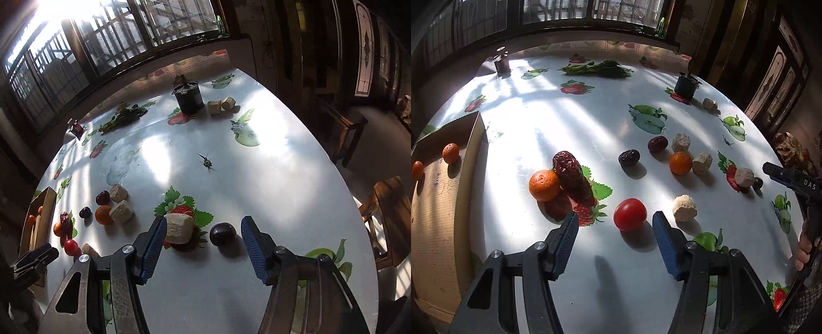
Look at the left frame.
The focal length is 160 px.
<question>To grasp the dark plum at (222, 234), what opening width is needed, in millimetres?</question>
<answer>27</answer>
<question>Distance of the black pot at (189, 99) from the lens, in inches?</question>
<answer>12.4</answer>
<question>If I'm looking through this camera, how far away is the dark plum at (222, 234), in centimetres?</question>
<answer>14.4</answer>
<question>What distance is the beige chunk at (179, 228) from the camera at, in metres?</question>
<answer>0.149</answer>
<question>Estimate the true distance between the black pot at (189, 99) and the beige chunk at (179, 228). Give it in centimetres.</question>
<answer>27.7</answer>
